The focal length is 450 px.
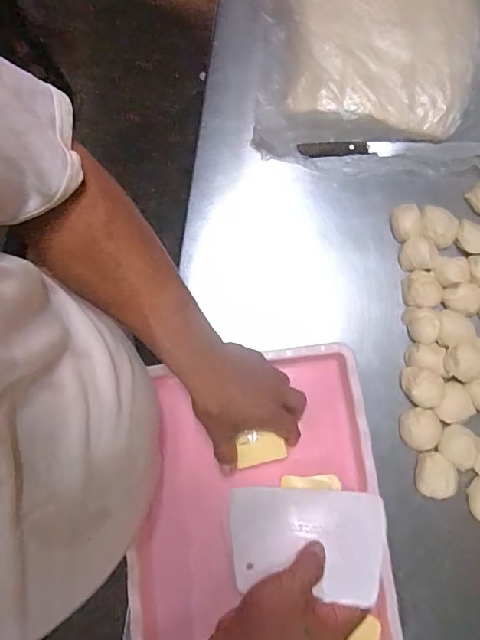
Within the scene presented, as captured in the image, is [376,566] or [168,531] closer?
[376,566]

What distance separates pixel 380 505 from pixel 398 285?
0.254m

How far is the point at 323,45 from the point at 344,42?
0.102ft

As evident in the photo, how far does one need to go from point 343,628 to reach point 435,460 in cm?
21.0

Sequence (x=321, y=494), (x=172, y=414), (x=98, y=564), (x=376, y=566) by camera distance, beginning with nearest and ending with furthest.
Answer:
(x=98, y=564), (x=376, y=566), (x=321, y=494), (x=172, y=414)

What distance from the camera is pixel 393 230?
56.7 centimetres

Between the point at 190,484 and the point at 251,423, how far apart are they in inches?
5.66

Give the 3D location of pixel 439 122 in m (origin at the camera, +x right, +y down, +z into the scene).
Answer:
(0.260, -0.257, 0.542)

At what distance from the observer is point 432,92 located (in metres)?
0.533

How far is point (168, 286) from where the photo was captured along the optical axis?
39.7 centimetres

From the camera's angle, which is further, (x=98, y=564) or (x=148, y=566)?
(x=148, y=566)

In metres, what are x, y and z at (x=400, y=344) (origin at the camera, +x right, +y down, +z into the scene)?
(0.204, 0.028, 0.568)

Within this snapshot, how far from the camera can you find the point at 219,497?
21.79 inches

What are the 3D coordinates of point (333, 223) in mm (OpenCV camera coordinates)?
(125, -129, 581)

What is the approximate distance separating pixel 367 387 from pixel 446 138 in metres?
0.342

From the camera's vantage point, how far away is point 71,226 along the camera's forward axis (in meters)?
0.332

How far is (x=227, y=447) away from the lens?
1.605ft

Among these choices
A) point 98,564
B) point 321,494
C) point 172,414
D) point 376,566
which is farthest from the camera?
point 172,414

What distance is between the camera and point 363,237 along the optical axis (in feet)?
1.898

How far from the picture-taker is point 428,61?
0.535m

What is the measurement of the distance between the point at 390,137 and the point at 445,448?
0.394 m

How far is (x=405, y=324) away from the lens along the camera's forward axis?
0.568 metres

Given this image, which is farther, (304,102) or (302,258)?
(302,258)
